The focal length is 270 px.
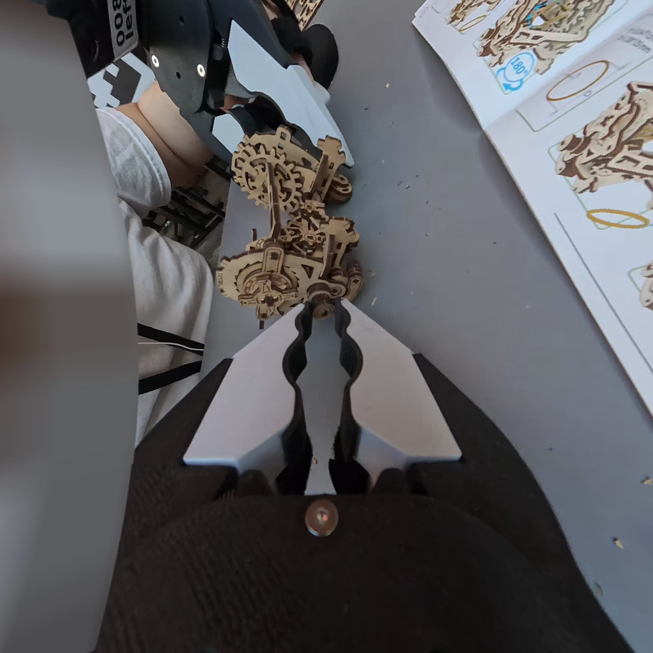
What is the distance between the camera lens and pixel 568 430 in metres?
0.09

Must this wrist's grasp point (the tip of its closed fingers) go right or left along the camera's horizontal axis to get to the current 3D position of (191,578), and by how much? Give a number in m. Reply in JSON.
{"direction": "left", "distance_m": 0.020}

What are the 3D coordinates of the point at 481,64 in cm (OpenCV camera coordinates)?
(7.9, -13.4, 14.0)

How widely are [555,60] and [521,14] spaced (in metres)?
0.03

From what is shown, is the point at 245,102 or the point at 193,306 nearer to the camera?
the point at 245,102

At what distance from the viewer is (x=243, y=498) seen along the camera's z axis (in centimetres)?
5.4

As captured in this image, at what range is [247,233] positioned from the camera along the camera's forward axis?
31.7 cm

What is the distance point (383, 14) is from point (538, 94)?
8.37 inches

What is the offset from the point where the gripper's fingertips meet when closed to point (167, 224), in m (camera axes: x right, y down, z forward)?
(-1.893, -1.203, 3.118)

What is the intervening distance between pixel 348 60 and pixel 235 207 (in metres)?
0.20

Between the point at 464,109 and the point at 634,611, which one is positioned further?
the point at 464,109

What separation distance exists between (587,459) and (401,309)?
0.09 metres

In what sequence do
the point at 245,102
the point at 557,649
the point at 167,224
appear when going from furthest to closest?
the point at 167,224 > the point at 245,102 > the point at 557,649

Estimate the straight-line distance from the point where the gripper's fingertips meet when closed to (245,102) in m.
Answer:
0.19

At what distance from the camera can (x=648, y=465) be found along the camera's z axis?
7.9 centimetres

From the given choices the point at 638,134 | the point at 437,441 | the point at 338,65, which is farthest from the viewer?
the point at 338,65

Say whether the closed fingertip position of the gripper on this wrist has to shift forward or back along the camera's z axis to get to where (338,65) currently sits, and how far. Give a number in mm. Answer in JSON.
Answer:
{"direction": "forward", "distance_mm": 122}

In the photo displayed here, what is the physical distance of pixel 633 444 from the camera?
82 millimetres

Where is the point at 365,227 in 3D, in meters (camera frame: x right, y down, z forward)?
(0.026, -0.067, 0.186)

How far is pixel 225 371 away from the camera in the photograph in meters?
0.09

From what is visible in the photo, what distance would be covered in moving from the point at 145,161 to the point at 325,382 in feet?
1.20

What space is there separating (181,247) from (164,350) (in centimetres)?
15.0

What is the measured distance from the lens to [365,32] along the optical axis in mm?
255

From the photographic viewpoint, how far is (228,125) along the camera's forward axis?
202 mm

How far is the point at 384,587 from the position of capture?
0.04 metres

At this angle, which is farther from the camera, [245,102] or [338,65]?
[338,65]

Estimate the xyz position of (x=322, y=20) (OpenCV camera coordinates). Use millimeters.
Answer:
(-4, -371, 332)
